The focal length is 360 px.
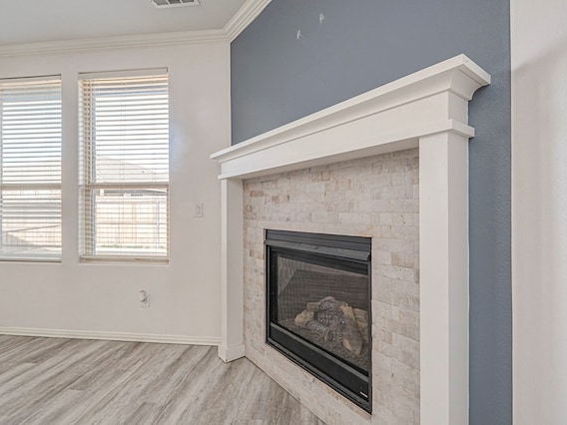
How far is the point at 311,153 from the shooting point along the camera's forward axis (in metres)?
1.67

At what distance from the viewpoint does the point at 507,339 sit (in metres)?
1.07

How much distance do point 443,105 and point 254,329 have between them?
2.02 m

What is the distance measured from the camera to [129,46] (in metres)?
3.08

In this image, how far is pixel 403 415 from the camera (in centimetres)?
141

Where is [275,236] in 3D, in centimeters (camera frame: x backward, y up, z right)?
(-232, -16, -5)

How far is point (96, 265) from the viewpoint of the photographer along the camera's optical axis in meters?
3.13

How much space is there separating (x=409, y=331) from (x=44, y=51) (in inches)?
145

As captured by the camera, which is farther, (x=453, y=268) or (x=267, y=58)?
(x=267, y=58)

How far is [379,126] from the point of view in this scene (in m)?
1.31

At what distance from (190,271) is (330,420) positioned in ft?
5.46

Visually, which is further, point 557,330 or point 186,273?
point 186,273

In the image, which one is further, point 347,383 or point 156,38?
point 156,38

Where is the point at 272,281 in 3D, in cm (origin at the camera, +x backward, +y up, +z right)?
(-242, -47, -8)

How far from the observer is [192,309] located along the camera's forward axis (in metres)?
3.01

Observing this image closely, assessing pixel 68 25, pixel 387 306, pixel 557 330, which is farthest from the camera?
pixel 68 25

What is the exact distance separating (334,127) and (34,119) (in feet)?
10.1

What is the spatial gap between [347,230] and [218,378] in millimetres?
1409

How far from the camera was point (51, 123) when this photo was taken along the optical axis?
3.24 meters

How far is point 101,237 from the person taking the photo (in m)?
3.18

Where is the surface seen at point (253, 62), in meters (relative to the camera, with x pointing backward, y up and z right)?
(-2.57, 1.07, -0.22)

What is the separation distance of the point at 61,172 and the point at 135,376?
1904mm

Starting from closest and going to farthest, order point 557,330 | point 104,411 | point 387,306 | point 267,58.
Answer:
point 557,330
point 387,306
point 104,411
point 267,58
